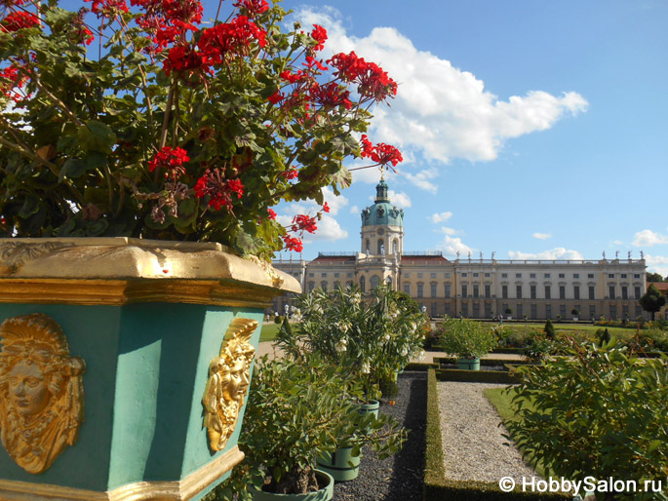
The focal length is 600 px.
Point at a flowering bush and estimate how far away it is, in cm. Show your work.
Pixel: (301, 425)
Edge pixels: (216, 497), (360, 394)
Apparent span = √((360 − 216)² + (497 − 394)²) = 177 px
Real span ≈ 112.8 cm
Distance = focal length × real span / apparent span = 600 × 112.8 / 177 = 382.4 cm
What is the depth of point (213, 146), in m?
2.590
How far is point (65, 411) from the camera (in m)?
2.424
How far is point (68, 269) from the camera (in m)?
2.392
